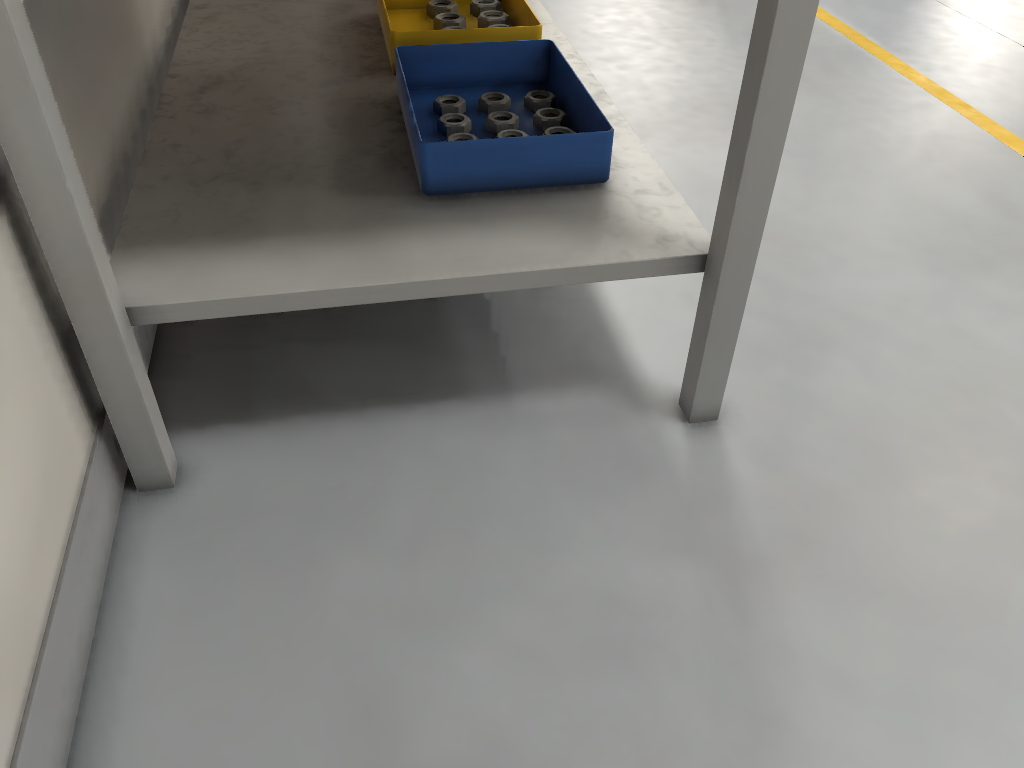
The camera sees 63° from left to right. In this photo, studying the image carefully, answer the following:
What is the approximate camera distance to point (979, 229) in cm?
145.4

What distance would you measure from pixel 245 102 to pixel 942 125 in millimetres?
1424

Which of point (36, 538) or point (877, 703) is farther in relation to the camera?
point (877, 703)

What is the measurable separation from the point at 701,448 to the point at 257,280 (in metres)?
0.553

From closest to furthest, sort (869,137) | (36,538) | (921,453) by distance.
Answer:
(36,538) → (921,453) → (869,137)

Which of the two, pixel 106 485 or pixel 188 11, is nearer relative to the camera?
pixel 106 485

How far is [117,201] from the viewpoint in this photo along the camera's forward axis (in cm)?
108.6

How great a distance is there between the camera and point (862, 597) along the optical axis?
0.867 meters

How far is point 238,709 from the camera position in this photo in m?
0.761

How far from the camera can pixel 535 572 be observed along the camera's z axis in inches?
34.77

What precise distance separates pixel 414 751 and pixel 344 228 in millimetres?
565

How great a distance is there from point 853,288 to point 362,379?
30.13 inches

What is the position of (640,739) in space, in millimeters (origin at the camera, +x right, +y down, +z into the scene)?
(114, 315, 747)

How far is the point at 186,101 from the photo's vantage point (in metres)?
1.244

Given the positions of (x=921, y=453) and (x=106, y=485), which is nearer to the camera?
(x=106, y=485)

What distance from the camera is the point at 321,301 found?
2.912 feet

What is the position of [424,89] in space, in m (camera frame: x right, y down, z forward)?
(-0.133, -0.449, 1.283)

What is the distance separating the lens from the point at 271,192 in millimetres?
1036

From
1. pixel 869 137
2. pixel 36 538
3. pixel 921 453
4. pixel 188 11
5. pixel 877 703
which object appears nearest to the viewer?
pixel 36 538

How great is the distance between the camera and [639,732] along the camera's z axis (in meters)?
0.752

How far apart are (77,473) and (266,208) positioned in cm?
37.0

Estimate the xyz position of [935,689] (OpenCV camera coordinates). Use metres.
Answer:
(0.397, 0.287, 0.790)

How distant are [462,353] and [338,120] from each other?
38.2 centimetres
